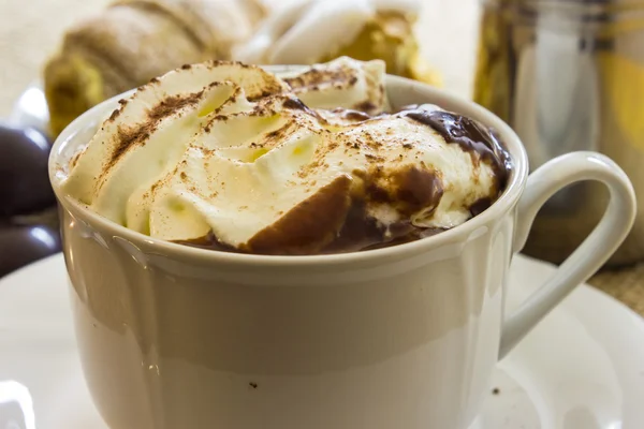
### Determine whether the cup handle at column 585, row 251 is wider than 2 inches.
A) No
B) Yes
A) No

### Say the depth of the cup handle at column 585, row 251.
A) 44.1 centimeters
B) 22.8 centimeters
B) 22.8 centimeters

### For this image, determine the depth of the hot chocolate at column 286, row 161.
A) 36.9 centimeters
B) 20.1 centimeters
B) 20.1 centimeters

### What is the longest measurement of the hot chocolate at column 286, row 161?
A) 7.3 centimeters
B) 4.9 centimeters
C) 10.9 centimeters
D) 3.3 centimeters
A) 7.3 centimeters

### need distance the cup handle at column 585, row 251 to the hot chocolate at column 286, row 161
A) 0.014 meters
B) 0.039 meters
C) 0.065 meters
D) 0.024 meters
C) 0.065 meters

